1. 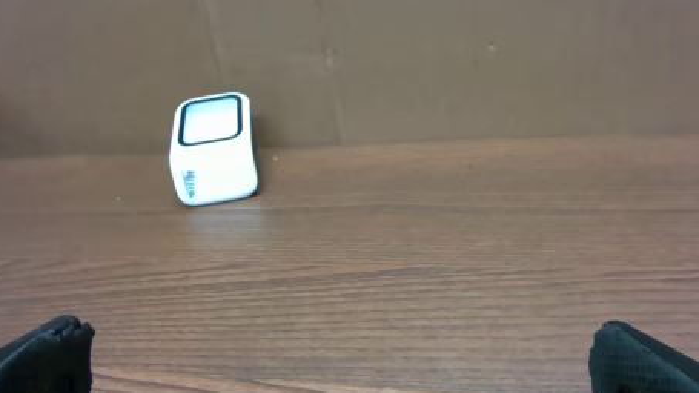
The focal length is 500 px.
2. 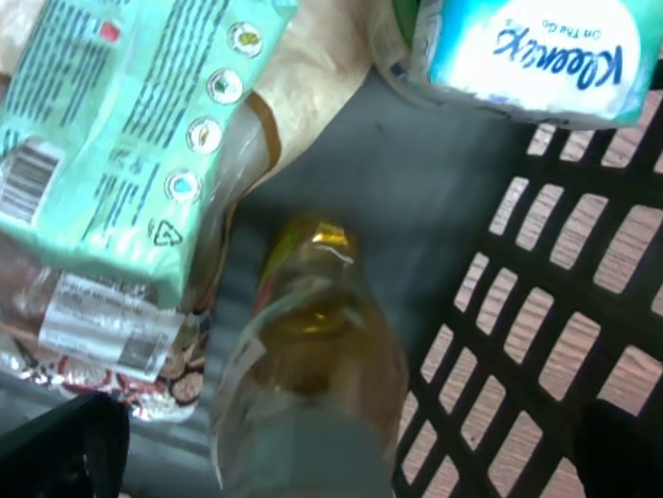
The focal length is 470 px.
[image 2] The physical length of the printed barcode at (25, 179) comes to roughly 26 millimeters.
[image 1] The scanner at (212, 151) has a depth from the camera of 536 millimeters.
